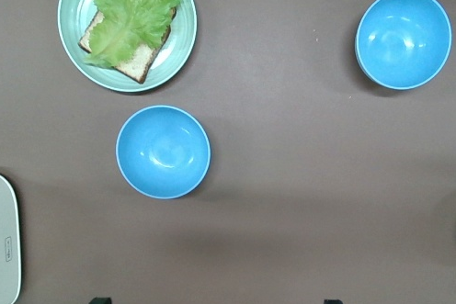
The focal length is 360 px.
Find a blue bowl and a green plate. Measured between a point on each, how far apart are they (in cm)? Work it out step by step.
Blue bowl: pixel (403, 38), depth ≈ 53.4 cm
Green plate: pixel (76, 10), depth ≈ 52.2 cm
Gap across the image ≈ 48.8 cm
Depth gap = 53.4 − 52.2 = 1.2 cm
Total distance = √(gap across the image² + depth gap²) = √(48.8² + 1.2²) = 48.8 cm
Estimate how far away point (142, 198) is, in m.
0.573
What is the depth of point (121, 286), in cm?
59.3
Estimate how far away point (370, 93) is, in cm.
55.4
